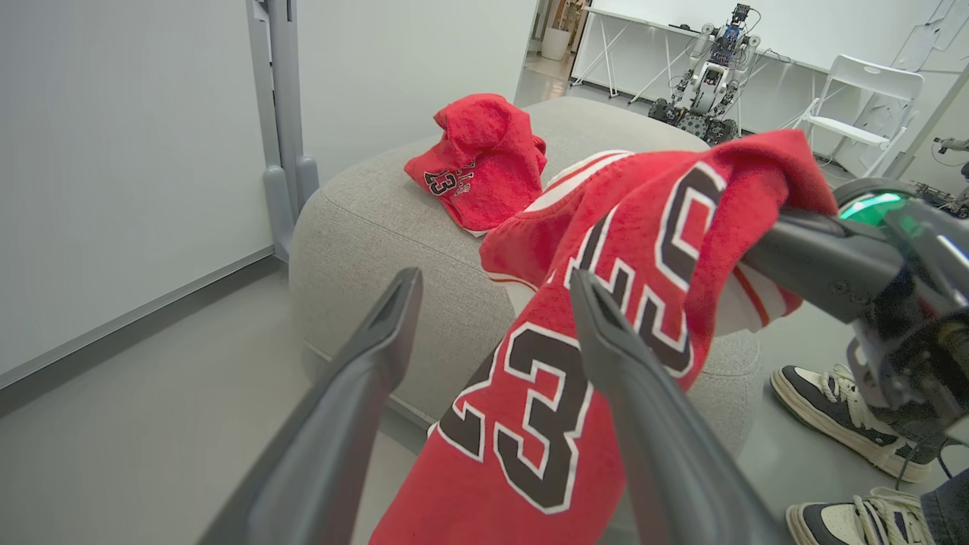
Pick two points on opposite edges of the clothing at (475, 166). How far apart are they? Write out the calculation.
True size: about 12.7 cm
Edge pixels: (441, 201), (527, 114)
Size in the image = sqrt((527 - 441)^2 + (201 - 114)^2) = 122 px
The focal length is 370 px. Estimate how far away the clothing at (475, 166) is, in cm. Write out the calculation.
Distance = focal length * true size / size in the image = 370 * 12.7 / 122 = 38.5 cm
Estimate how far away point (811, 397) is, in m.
0.692
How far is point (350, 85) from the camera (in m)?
0.714
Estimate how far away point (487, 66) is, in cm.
113.0
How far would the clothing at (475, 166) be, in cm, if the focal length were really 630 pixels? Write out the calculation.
Distance = focal length * true size / size in the image = 630 * 12.7 / 122 = 65.6 cm
